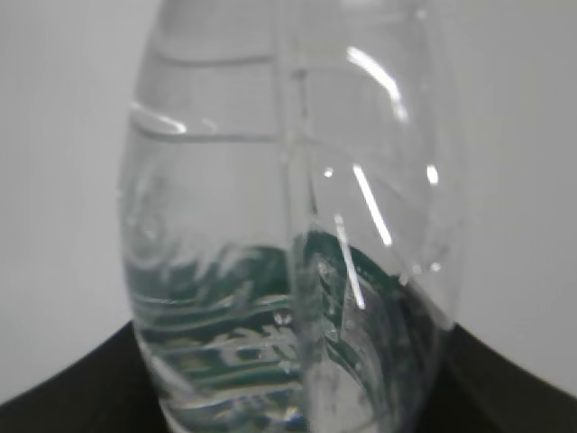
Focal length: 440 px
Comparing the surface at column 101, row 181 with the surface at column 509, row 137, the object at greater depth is the surface at column 101, row 181.
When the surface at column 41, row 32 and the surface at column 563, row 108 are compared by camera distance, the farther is the surface at column 41, row 32.
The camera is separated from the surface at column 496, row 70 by 25.3 cm.
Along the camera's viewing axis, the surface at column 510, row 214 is 25.4 cm out.
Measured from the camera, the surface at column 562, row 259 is 24.5 cm away.
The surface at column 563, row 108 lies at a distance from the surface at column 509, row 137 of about 3.0 cm.
